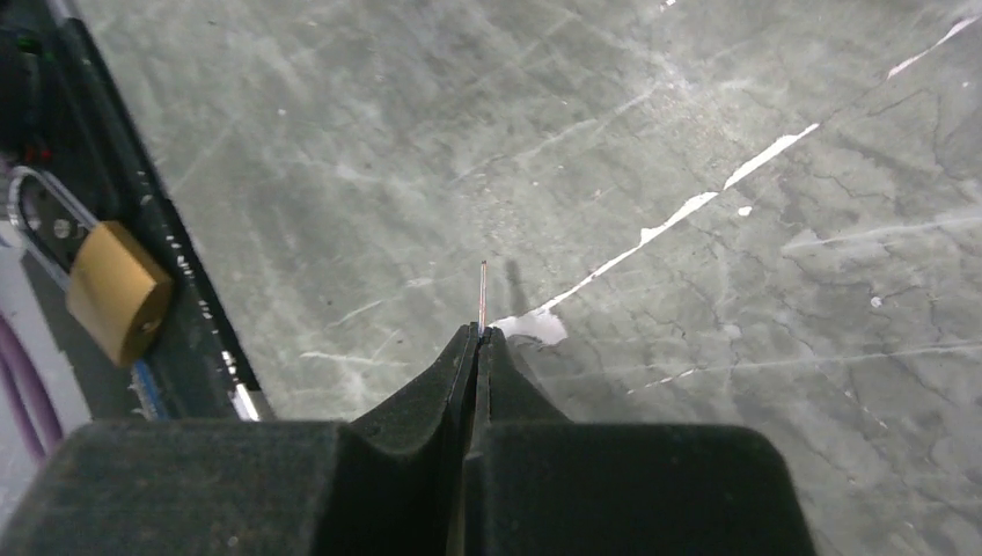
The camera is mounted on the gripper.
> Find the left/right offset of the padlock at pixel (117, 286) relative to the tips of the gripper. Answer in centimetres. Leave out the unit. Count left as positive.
17.1
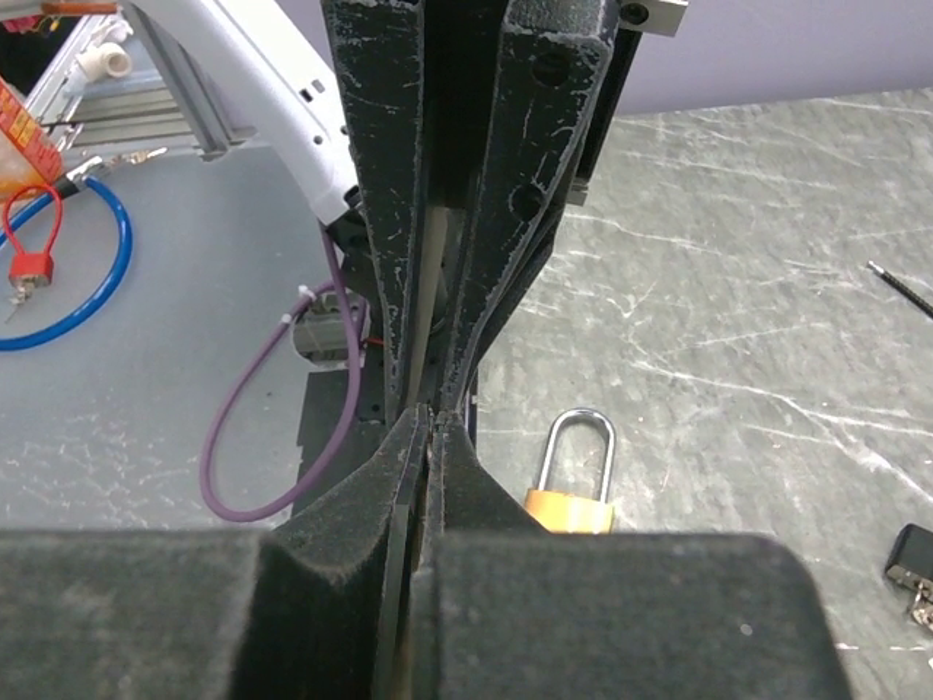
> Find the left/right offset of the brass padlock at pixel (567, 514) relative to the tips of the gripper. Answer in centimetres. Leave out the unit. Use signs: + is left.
-7.5
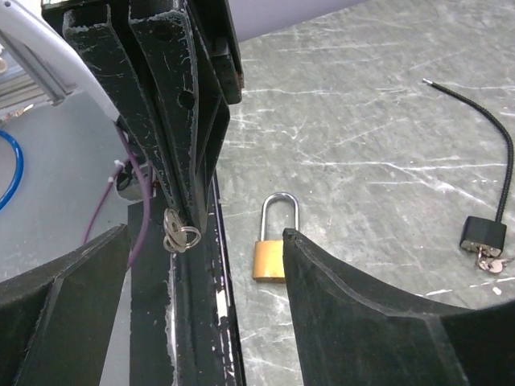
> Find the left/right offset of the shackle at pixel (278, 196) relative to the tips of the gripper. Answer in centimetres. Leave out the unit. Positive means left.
-8.3
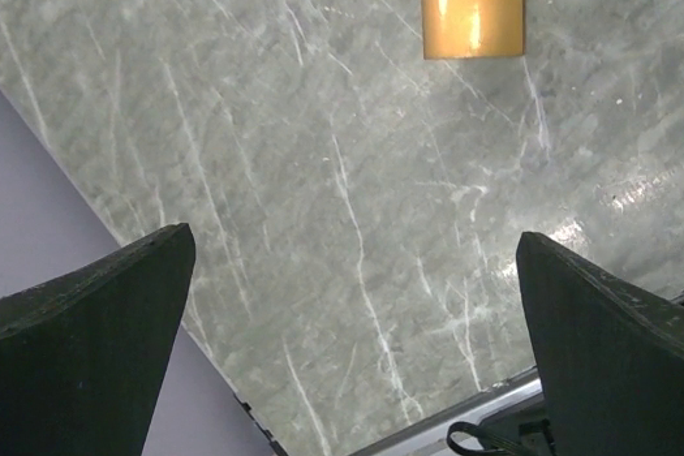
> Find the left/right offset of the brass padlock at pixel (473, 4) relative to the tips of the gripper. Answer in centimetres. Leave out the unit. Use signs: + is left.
-5.7
